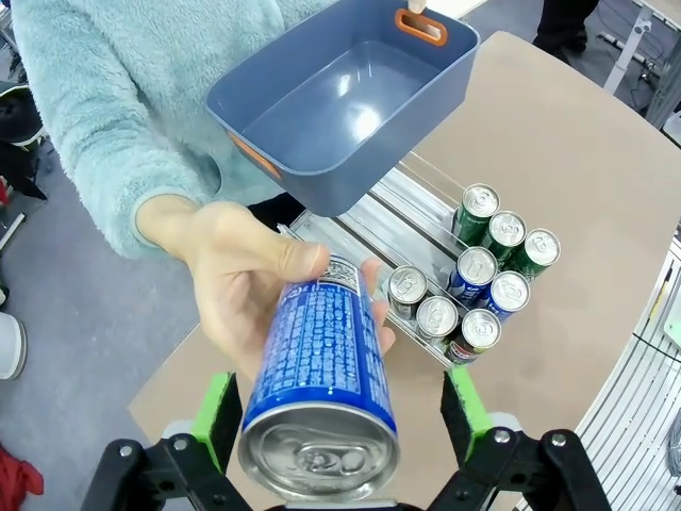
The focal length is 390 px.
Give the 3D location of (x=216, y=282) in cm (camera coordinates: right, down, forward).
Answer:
(-7.0, 1.4, 20.5)

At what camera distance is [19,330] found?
1.565 meters

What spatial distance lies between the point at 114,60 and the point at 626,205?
0.869 meters

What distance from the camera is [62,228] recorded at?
1.856 m

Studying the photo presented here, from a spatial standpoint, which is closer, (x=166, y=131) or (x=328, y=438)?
(x=328, y=438)

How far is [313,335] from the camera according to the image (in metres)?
0.130

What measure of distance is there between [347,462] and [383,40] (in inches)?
20.26

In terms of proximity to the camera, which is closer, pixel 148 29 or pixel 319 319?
pixel 319 319

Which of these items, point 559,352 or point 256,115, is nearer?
point 256,115

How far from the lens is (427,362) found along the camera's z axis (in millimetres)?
567

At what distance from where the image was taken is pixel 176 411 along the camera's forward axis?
586 mm

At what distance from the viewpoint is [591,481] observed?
68mm

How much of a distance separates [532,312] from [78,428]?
1.975 metres

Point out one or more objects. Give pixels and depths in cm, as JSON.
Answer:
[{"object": "blue bin", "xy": [341, 105], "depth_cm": 45.6}]

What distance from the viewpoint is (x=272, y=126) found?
452 millimetres

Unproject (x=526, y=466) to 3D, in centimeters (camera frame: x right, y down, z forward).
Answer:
(5.0, 5.6, 8.4)

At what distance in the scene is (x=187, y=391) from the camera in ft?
1.954

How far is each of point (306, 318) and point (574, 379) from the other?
0.571 metres
